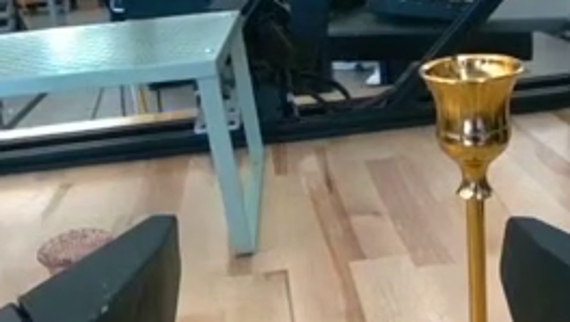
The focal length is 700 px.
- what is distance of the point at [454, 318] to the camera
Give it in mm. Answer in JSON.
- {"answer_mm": 462}
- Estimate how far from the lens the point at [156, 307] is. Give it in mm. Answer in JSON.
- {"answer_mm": 92}
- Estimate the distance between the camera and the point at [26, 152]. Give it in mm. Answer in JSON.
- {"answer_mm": 811}
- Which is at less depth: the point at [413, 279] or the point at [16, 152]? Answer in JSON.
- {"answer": "point at [413, 279]"}
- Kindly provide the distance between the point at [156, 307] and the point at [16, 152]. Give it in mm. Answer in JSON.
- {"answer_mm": 780}
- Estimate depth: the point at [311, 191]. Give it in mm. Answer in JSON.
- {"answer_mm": 662}
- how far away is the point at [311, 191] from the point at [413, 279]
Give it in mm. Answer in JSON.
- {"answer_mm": 176}
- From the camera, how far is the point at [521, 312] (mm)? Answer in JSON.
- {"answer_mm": 100}
